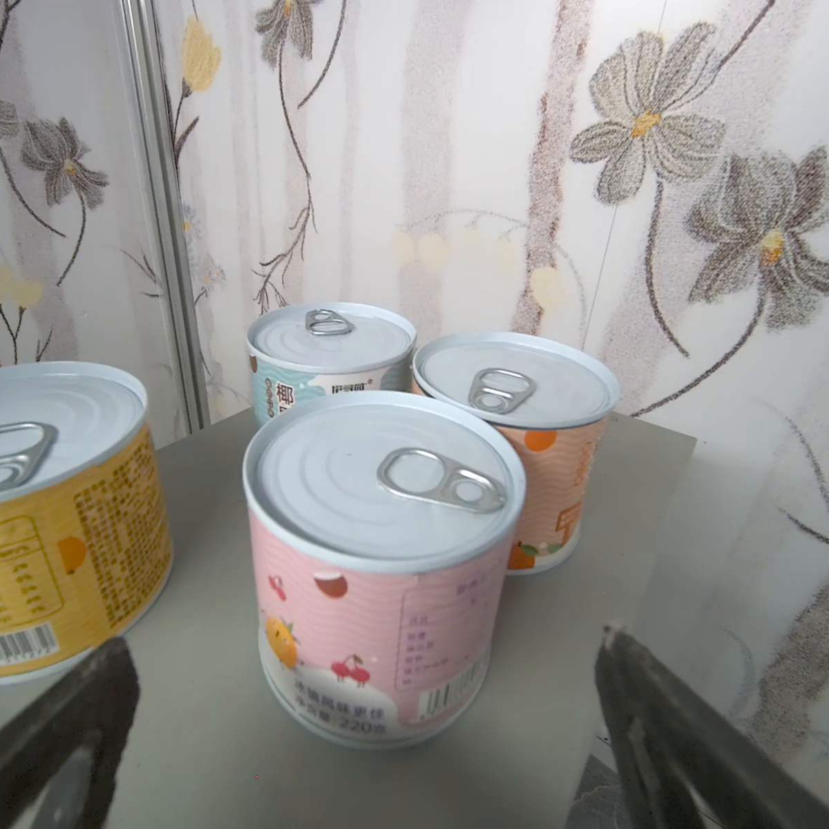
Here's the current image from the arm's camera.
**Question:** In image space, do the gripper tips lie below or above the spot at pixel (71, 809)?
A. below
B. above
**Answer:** B

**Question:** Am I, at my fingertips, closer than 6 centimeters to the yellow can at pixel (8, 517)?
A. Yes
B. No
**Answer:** B

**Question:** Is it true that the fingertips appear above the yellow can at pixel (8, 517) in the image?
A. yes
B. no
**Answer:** B

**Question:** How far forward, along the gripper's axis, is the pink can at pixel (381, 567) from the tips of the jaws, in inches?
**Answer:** 0.4 inches

